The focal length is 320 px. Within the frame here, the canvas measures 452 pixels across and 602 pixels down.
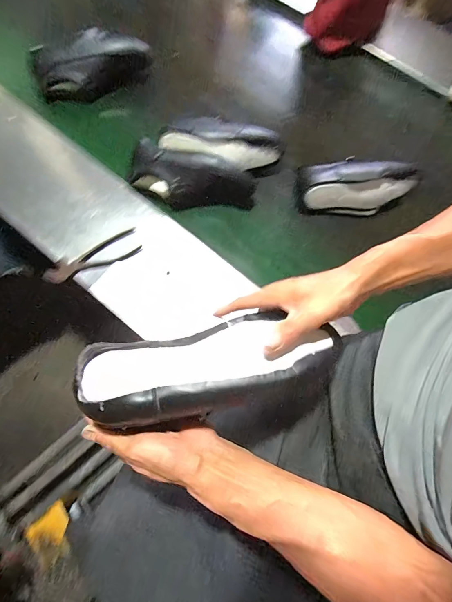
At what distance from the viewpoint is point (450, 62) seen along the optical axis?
991mm

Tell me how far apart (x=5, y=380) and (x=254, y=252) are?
102.5 cm

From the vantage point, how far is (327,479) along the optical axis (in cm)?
39.7

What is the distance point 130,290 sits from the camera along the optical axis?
2.018 ft

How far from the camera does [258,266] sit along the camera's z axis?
2.379ft

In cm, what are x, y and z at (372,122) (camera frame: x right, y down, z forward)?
(41.4, -50.4, 89.9)

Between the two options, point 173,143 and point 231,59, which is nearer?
point 173,143

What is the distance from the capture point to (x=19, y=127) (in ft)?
2.39

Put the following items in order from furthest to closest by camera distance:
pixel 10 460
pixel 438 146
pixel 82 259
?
pixel 10 460 → pixel 438 146 → pixel 82 259

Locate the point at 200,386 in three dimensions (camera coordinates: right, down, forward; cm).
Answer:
(-2.5, 8.3, 31.1)

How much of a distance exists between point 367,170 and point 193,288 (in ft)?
1.50

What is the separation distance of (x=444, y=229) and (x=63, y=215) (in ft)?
2.24

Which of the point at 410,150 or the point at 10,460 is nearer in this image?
the point at 410,150

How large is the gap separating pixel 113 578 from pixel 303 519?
869 millimetres

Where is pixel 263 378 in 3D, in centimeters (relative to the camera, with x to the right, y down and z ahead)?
(3.7, 7.6, 31.3)

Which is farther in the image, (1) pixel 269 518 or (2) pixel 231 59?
(2) pixel 231 59

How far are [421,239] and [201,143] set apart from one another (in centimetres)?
52.4

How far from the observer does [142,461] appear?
12.68 inches

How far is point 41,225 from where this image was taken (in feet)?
2.21

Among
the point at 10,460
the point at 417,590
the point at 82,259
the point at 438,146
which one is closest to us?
the point at 417,590

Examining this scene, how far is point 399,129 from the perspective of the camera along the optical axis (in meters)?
0.89

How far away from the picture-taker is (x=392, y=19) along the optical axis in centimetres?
90.3

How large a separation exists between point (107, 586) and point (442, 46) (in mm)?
1823
